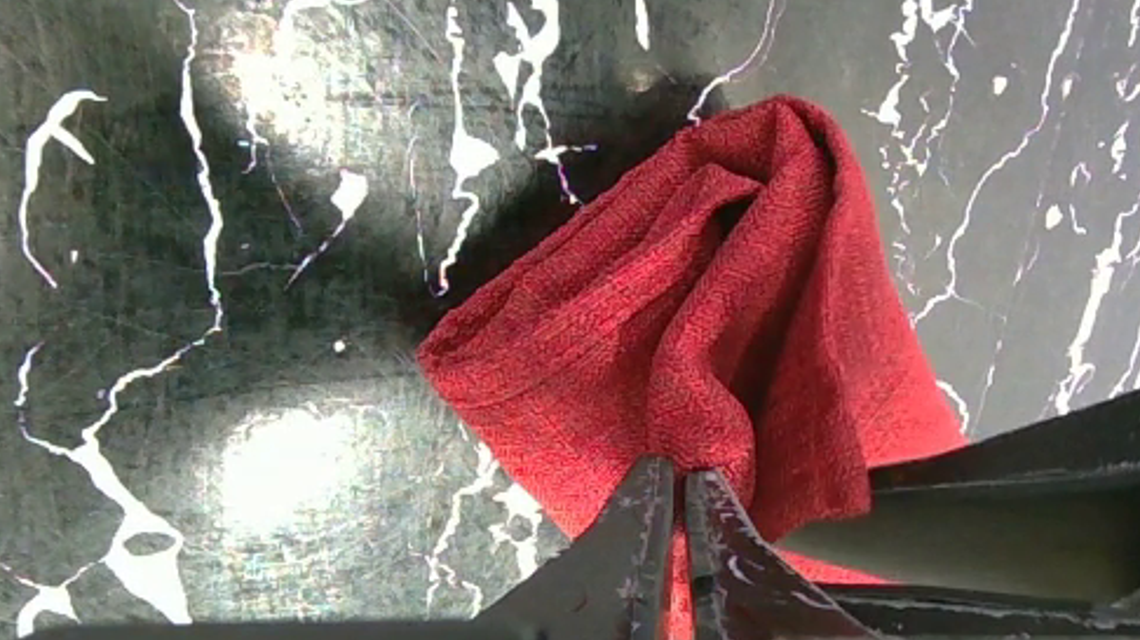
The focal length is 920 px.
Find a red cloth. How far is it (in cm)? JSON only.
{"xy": [683, 331], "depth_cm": 14.5}
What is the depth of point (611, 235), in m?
0.16
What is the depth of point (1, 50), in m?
0.12
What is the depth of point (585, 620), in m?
0.08
